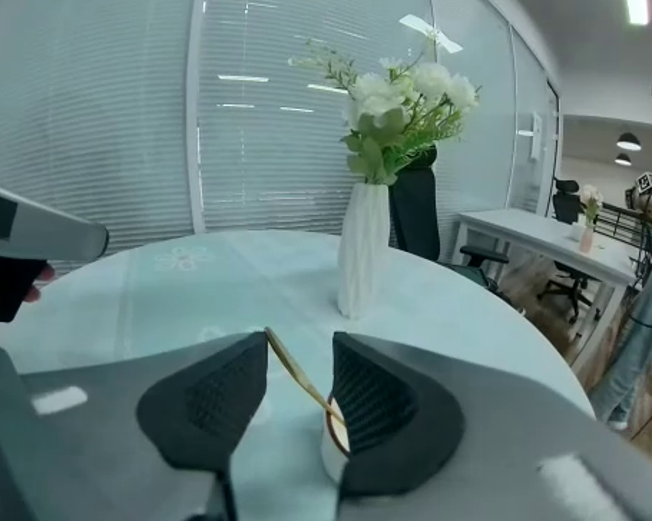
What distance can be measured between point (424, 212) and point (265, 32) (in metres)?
0.953

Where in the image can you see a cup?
(334, 444)

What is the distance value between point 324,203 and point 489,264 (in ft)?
6.076

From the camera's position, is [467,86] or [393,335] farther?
[393,335]

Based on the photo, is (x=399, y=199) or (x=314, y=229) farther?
(x=314, y=229)

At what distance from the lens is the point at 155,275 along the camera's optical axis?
399 millimetres

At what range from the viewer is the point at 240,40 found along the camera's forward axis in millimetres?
456

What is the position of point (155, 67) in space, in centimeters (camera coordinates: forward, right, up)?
(38.9, -52.7, 59.4)

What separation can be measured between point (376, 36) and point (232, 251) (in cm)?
102.7

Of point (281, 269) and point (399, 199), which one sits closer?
point (281, 269)

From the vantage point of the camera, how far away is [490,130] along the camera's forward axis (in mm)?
1147

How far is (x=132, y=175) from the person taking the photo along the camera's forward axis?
50.8 cm

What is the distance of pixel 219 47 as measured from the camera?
442mm

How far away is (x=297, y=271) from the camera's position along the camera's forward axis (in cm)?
48.9

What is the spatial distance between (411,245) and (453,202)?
0.687 m

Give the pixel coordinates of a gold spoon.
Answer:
(298, 377)

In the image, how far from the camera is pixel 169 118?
0.486 m

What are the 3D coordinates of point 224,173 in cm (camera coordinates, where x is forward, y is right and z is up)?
(63.7, -34.0, 28.7)

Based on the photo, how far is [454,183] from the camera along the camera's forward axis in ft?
3.763
